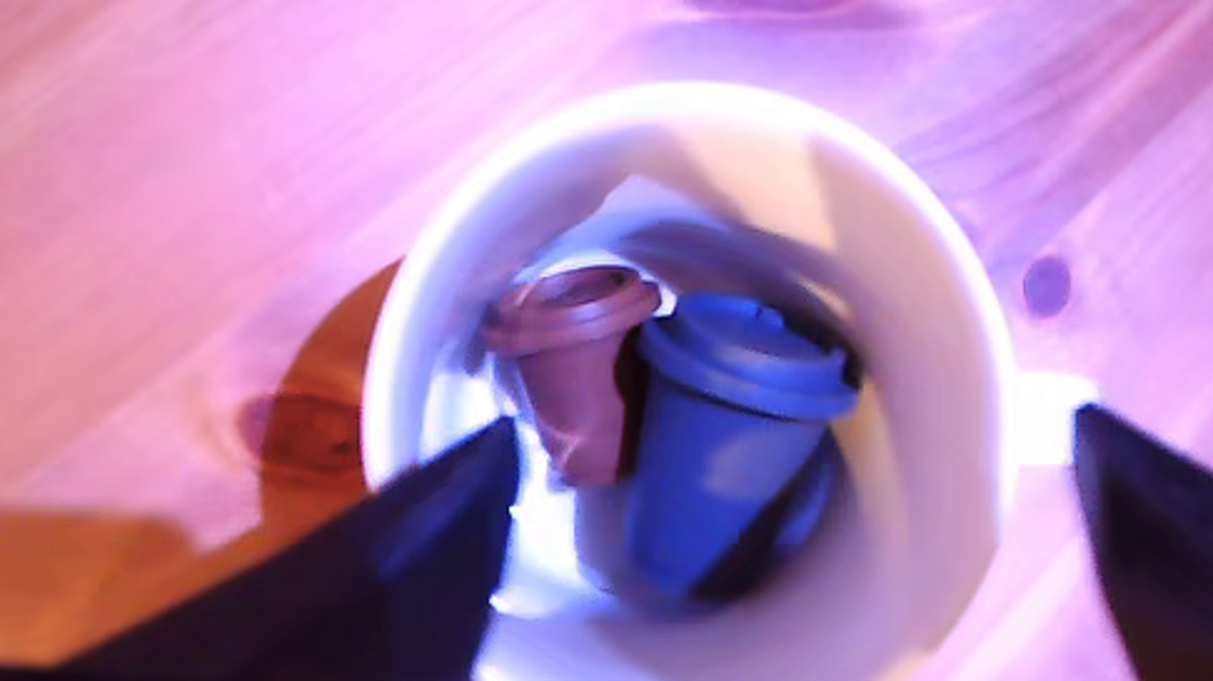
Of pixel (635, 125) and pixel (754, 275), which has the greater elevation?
pixel (635, 125)
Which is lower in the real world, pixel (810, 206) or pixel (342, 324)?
pixel (342, 324)
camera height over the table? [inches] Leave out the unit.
8.6
